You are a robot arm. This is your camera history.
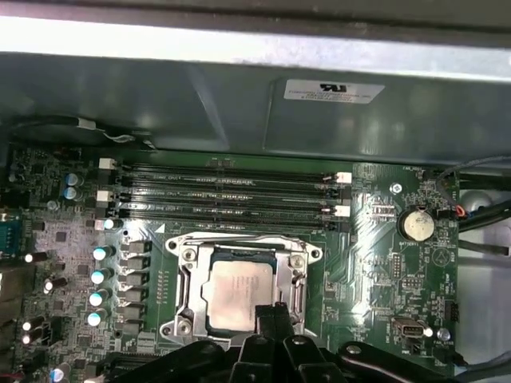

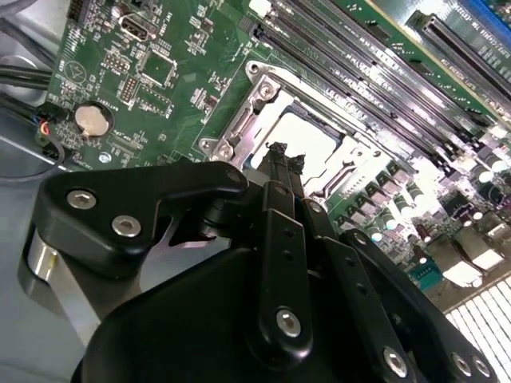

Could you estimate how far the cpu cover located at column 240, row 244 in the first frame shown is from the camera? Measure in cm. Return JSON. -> {"answer_cm": 21}
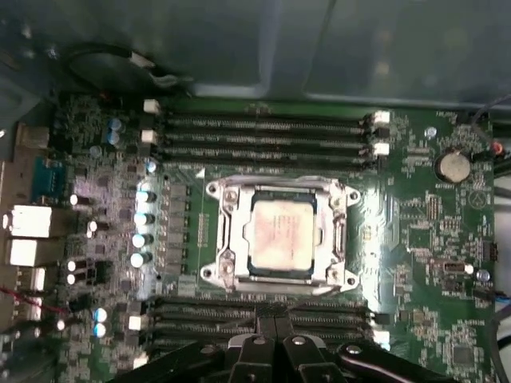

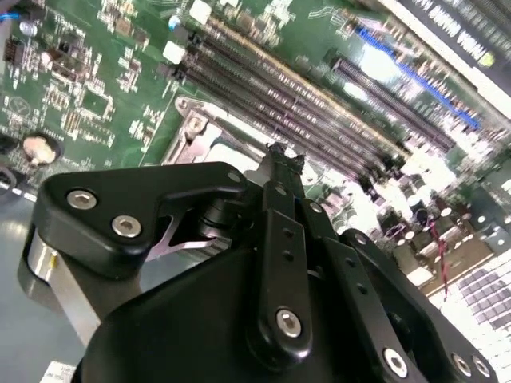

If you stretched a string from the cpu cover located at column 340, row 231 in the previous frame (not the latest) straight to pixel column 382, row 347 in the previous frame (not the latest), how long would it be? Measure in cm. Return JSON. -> {"answer_cm": 7}
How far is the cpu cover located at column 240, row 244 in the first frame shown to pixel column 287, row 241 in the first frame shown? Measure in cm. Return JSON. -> {"answer_cm": 3}
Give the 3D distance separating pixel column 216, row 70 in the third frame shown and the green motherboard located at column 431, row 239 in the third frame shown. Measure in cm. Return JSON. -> {"answer_cm": 18}
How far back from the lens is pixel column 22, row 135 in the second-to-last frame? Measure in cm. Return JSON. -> {"answer_cm": 19}
